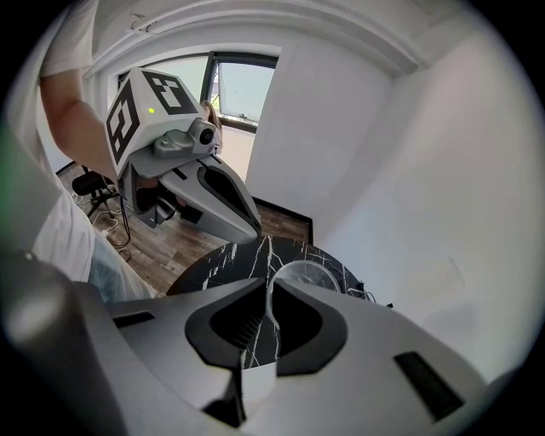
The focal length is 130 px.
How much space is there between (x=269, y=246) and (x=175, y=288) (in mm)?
363

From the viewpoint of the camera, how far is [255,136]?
1.249 metres

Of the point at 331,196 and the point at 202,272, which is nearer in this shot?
the point at 202,272

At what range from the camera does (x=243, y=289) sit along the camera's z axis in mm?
86

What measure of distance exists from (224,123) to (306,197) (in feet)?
4.763

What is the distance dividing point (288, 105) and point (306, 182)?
85.2 centimetres

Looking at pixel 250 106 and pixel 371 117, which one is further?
pixel 250 106

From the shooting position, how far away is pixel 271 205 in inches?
70.61

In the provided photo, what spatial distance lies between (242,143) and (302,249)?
1590mm

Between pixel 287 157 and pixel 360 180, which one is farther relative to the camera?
pixel 287 157

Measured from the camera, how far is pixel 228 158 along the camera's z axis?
1.719m

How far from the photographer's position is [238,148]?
1.597 meters

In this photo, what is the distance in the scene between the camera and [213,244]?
1227 mm

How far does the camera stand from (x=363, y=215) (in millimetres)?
809

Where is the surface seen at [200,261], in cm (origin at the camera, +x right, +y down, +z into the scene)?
(-24.4, 15.1, 38.7)

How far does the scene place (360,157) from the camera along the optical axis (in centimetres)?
104.3

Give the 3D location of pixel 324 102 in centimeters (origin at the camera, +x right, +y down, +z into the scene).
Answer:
(46.1, -104.3, 89.9)
